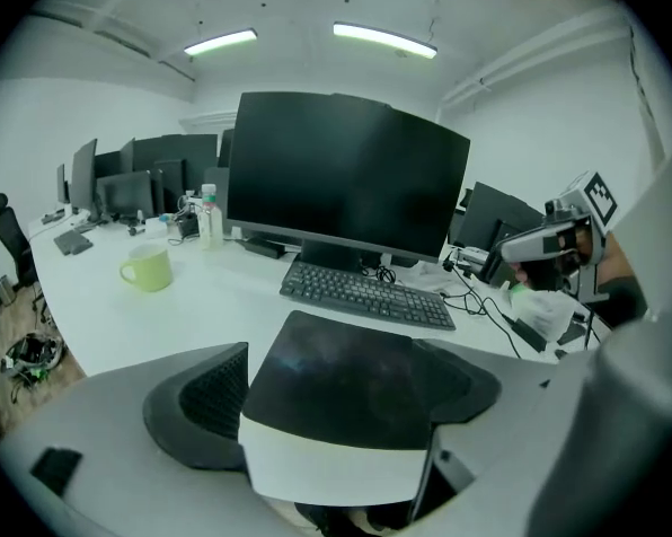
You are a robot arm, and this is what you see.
**Is the gap between the camera and the spot at (342, 284) smaller than 10 in? Reply YES or NO.**
NO

**Is the gap between the camera and the spot at (405, 165) smaller than 20 in? Reply YES or NO.**
YES

**Is the gap between the camera and the spot at (404, 311) smaller than 30 in? Reply YES or NO.**
YES

**Is the gap between the camera and the spot at (247, 190) smaller than 10 in? Reply YES or NO.**
NO

